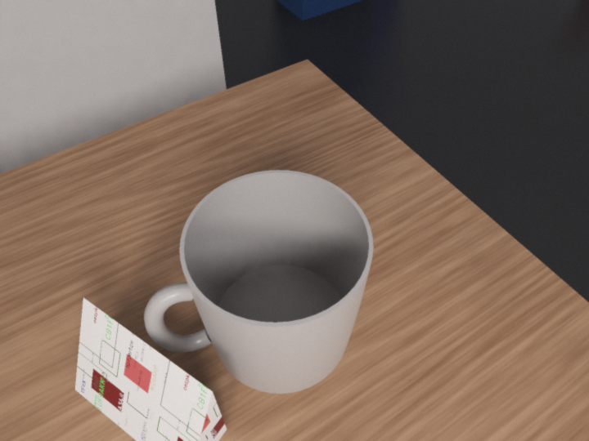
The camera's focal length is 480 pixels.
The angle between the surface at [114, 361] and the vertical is 28°.
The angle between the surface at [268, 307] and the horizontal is 0°.
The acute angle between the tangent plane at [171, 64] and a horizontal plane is 90°.
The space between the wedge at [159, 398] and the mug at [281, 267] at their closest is 0.6 centimeters.
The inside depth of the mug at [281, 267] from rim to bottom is 9.0 centimeters.
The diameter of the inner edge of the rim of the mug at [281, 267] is 9.4 centimeters.
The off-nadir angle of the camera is 39°.
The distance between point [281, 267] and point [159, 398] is 12.3 centimeters.
